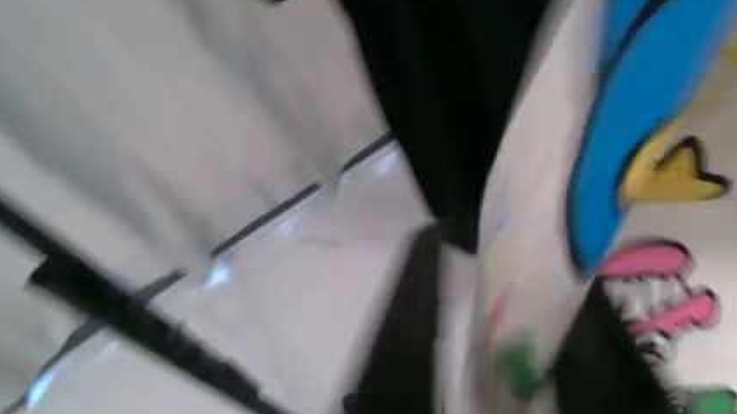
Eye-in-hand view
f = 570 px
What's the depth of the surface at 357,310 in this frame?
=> 126.3 centimeters.
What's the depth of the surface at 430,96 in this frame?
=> 58.7 centimeters.
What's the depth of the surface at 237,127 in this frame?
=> 140.1 centimeters.
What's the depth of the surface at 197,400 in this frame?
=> 127.6 centimeters.
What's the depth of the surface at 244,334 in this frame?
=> 135.1 centimeters.
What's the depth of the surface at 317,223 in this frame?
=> 148.6 centimeters.
